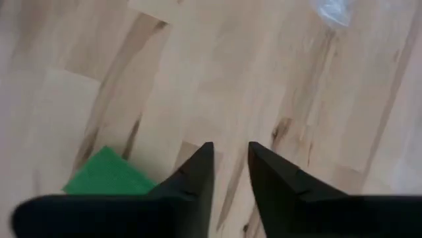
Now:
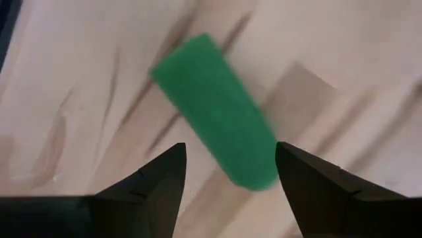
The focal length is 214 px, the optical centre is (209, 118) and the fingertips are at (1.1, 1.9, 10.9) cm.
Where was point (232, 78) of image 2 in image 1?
[136, 172]
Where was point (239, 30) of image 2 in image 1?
[133, 135]
